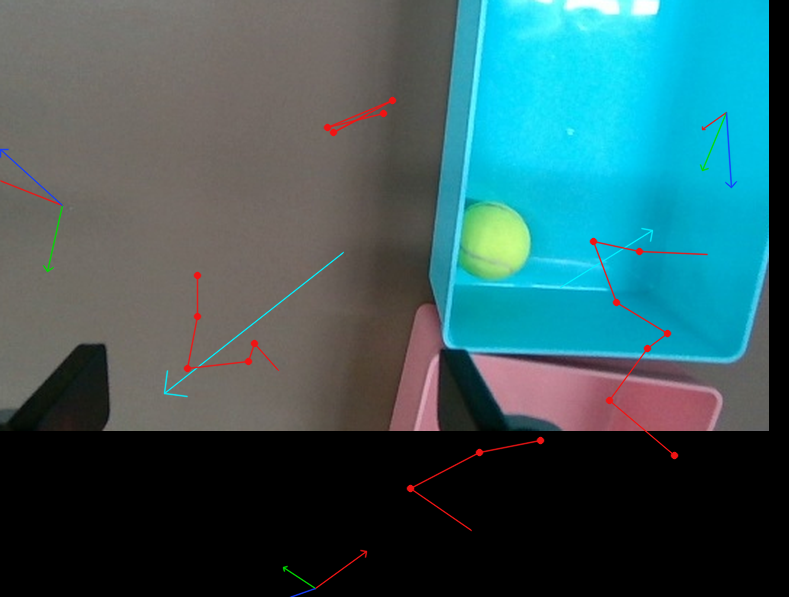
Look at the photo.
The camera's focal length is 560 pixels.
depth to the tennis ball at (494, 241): 17.3 in
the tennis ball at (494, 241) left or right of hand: right
